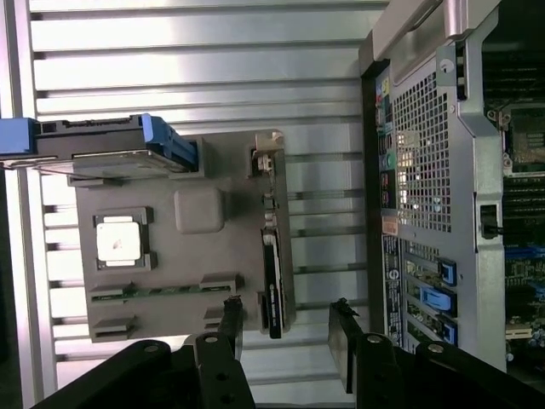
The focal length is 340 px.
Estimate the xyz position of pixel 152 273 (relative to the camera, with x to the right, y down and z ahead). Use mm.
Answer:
(-124, 68, 348)

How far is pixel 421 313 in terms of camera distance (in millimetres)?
341

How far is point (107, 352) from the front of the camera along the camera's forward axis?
1.177ft

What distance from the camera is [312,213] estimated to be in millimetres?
362

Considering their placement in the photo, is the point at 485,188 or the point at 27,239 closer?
the point at 485,188

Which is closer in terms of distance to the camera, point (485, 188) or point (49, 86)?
point (485, 188)

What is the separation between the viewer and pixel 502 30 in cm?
29.5

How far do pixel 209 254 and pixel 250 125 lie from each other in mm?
142

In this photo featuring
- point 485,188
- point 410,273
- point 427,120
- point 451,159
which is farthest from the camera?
point 410,273

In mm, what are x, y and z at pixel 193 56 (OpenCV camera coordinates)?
(-82, -160, 351)

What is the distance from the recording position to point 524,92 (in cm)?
34.1

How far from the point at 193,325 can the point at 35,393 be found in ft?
0.622

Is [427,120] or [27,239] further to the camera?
[27,239]

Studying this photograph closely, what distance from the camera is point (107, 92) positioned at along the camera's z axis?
35.1 cm

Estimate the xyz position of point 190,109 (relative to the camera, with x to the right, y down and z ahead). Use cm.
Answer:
(-8.6, -10.5, 35.4)

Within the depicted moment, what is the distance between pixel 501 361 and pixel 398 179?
158mm

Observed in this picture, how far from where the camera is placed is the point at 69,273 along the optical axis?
35.4 centimetres

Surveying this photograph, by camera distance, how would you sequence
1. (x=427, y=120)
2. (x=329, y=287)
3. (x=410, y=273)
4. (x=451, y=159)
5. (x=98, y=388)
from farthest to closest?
(x=329, y=287) > (x=410, y=273) > (x=427, y=120) > (x=451, y=159) > (x=98, y=388)

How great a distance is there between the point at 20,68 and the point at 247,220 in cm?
28.6

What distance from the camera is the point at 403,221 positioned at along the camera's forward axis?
294 mm

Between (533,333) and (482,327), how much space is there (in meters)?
0.225

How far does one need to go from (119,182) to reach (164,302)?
131 mm

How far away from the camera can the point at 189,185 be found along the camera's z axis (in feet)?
1.135
